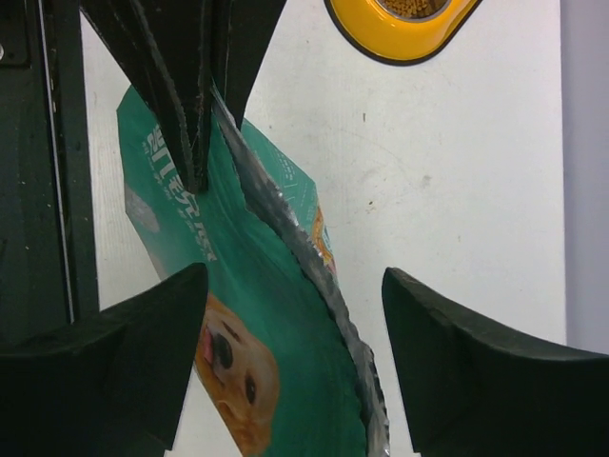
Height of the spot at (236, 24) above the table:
0.39m.
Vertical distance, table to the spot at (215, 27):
0.39m.
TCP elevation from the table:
0.33m.
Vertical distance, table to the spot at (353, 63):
0.00m.
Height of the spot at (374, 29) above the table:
0.03m.
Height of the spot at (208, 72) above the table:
0.38m.
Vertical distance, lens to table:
0.48m.
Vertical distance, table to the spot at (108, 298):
0.00m.
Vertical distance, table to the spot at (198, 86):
0.38m.
